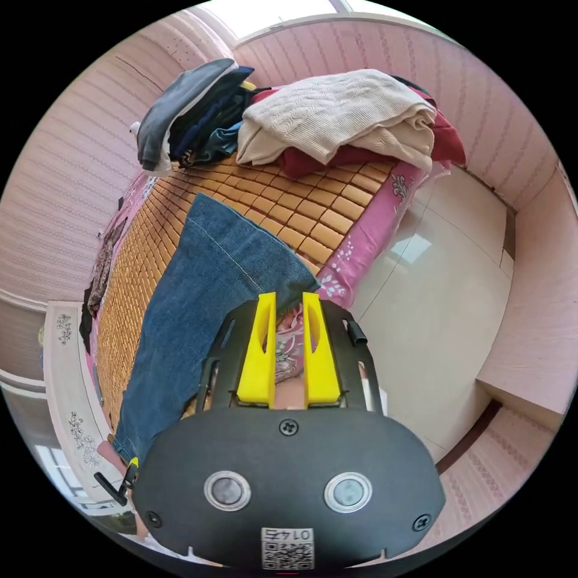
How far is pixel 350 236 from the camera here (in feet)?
0.691

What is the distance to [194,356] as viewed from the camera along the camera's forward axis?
0.260m

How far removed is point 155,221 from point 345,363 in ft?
2.200

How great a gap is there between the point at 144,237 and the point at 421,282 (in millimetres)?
1151

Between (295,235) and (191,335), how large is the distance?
0.247m

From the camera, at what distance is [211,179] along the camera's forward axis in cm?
34.5

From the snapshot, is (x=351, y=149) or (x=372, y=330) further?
(x=372, y=330)

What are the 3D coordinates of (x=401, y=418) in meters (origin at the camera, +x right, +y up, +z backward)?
(0.510, -0.566, -0.534)

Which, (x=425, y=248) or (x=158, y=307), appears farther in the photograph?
(x=425, y=248)

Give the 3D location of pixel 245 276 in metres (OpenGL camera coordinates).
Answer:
(-0.062, 0.026, -0.234)

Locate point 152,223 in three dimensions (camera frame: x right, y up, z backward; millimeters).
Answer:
(-492, 254, -450)

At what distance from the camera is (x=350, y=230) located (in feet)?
0.679

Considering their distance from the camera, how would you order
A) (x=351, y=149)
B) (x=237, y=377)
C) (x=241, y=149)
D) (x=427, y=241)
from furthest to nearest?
(x=427, y=241) > (x=241, y=149) > (x=351, y=149) > (x=237, y=377)

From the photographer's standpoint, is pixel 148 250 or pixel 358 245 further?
pixel 148 250

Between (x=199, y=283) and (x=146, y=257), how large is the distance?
0.336 meters

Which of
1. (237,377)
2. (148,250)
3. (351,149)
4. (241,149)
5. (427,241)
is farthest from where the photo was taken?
(427,241)

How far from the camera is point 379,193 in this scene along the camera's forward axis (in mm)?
197

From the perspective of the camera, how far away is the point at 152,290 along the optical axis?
0.353m

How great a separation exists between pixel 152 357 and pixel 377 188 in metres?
0.566

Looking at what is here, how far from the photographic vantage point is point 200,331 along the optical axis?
26.4cm

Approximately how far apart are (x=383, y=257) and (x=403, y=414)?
0.742 metres

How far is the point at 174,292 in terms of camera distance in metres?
0.304

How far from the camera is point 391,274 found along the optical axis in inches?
26.99
